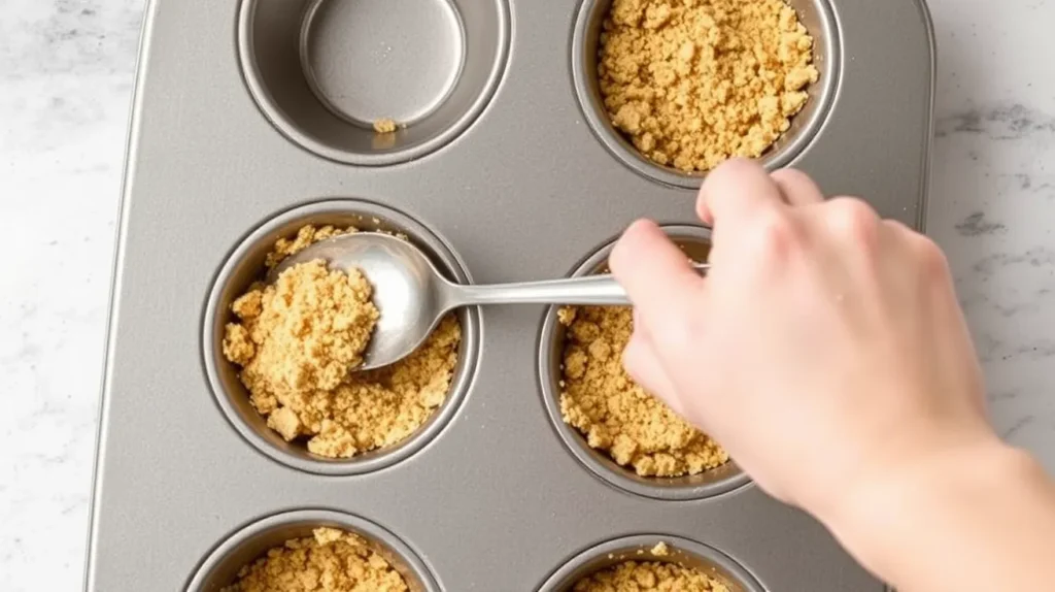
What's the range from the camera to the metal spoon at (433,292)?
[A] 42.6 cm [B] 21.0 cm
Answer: A
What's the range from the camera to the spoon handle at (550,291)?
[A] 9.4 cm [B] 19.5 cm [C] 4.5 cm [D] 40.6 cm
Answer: D
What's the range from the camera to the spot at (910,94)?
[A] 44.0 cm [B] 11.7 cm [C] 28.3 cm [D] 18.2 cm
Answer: A
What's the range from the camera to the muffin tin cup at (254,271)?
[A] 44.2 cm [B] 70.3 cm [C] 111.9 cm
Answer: A
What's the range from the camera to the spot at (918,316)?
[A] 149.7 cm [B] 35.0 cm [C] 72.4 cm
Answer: B
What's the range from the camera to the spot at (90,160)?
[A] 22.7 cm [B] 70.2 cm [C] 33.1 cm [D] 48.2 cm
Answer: D
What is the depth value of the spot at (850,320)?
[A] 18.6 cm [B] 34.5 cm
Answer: B
